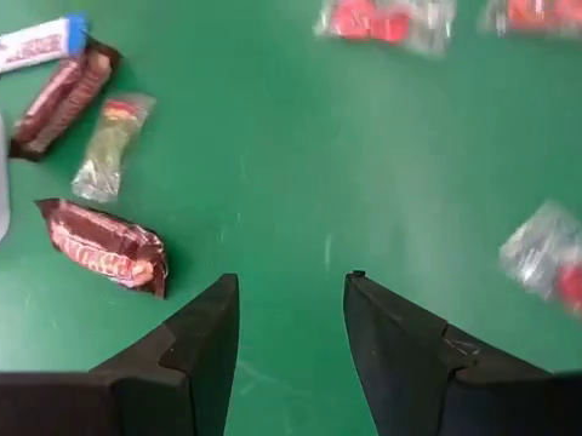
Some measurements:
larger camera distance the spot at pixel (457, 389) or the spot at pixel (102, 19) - The spot at pixel (102, 19)
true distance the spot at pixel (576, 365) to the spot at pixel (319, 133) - 16.8 centimeters
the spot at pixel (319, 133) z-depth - 23.0 centimeters
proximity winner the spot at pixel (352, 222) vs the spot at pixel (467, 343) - The spot at pixel (467, 343)
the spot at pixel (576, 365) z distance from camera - 18.9 centimeters
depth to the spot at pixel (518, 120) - 21.2 centimeters
